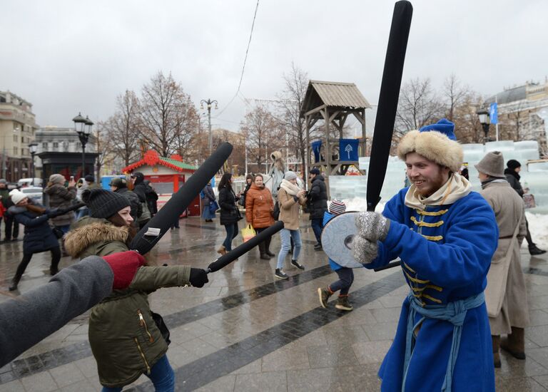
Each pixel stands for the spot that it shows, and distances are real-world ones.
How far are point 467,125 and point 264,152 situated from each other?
17425 millimetres

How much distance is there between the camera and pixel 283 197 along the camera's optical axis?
669cm

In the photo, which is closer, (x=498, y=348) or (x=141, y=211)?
(x=498, y=348)

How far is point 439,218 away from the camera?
175 centimetres

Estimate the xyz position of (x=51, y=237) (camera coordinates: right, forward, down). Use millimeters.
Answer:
(-4290, 6395, 803)

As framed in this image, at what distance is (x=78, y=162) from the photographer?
21.4 m

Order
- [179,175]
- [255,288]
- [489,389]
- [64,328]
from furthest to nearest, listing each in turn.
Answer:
[179,175]
[255,288]
[64,328]
[489,389]

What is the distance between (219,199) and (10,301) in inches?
265

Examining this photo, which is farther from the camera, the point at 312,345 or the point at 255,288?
the point at 255,288

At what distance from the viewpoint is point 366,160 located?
14859 millimetres

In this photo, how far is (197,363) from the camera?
11.4 ft

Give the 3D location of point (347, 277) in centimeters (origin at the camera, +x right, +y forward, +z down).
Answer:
(102, 460, 113)

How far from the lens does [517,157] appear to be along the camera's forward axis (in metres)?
11.5

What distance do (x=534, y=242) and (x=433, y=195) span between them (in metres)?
8.43

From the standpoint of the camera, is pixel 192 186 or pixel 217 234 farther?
pixel 217 234

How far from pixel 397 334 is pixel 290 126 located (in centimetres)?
1981

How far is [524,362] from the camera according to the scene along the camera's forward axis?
3264 mm

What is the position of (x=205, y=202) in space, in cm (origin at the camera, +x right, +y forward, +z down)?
(-287, 1402, 29)

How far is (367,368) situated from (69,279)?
9.89 ft

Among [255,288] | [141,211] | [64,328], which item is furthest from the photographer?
[141,211]

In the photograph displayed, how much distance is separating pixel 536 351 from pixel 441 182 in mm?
2978

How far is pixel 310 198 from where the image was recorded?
306 inches

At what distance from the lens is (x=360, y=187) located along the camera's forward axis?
14242mm
